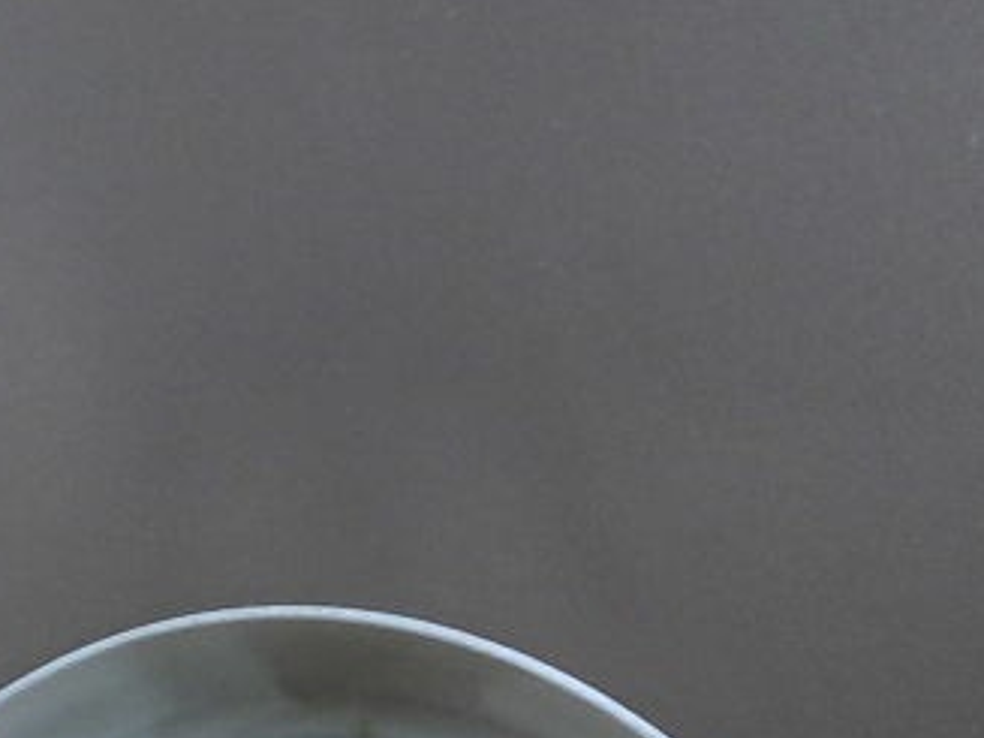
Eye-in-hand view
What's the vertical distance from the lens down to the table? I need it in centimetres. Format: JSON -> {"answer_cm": 22.0}
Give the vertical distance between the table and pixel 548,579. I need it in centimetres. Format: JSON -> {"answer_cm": 0.0}
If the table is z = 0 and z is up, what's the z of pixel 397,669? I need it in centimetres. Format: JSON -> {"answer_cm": 1.8}
